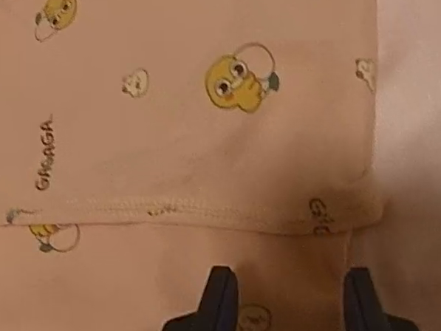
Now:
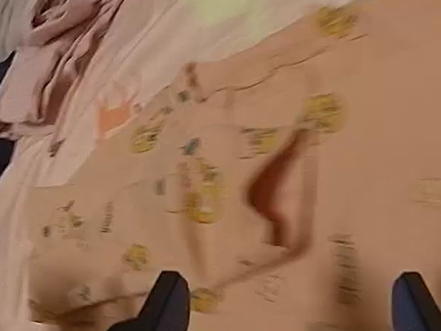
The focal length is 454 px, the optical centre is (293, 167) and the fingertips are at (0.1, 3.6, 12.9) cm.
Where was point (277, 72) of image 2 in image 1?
out of view
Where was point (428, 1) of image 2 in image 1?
out of view
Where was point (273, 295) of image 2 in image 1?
out of view
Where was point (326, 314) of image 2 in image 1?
[23, 201]
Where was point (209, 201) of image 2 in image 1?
out of view
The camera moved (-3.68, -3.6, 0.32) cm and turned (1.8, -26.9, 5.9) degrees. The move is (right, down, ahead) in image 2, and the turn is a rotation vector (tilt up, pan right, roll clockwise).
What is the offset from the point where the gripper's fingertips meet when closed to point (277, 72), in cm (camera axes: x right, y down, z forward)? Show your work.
Same point in image 1: out of view, so can't triangulate
Depth ≈ 26.0 cm
Right of the camera = (x - centre x) × depth / focal length = (277 - 293) × 26.0 / 454 = -0.9 cm
Down from the camera = (y - centre y) × depth / focal length = (72 - 167) × 26.0 / 454 = -5.4 cm
From the fingertips = (right, down, depth) - fingertips = (-0.9, -5.4, 26.0) - (0.1, 3.6, 12.9) = (-1.0, -9.0, 13.1) cm
Between the fingers? no
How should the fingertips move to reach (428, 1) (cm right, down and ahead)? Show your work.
Same point in image 1: out of view, so can't triangulate
Depth ≈ 21.0 cm
Right of the camera ≈ 6.8 cm
Down from the camera ≈ -8.3 cm
From the fingertips = (right, down, depth) - fingertips = (6.8, -8.3, 21.0) - (0.1, 3.6, 12.9) = (6.7, -11.9, 8.1) cm
Between the fingers? no
